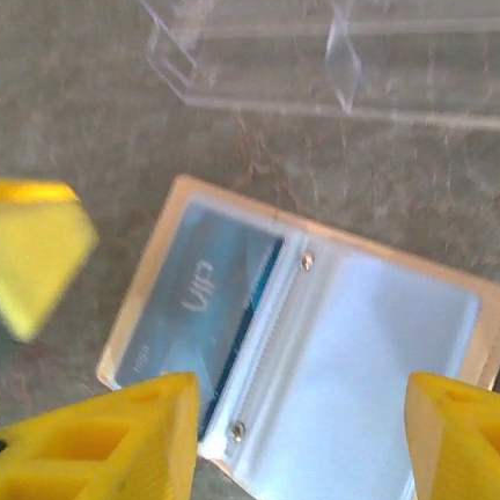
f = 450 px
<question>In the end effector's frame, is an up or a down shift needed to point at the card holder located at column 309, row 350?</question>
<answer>down</answer>
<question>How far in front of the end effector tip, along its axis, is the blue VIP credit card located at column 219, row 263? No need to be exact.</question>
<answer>0.10 m</answer>
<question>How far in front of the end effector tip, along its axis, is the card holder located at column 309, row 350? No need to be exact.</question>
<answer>0.06 m</answer>
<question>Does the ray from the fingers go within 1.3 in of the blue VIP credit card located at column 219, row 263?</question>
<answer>no</answer>
